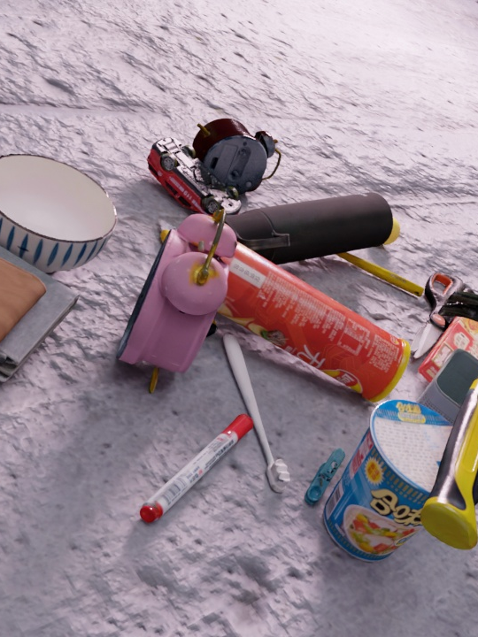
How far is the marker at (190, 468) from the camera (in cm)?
63.9
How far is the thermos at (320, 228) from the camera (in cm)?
91.2
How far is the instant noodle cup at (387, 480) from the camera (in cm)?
65.7
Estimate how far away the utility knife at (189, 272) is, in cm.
81.0
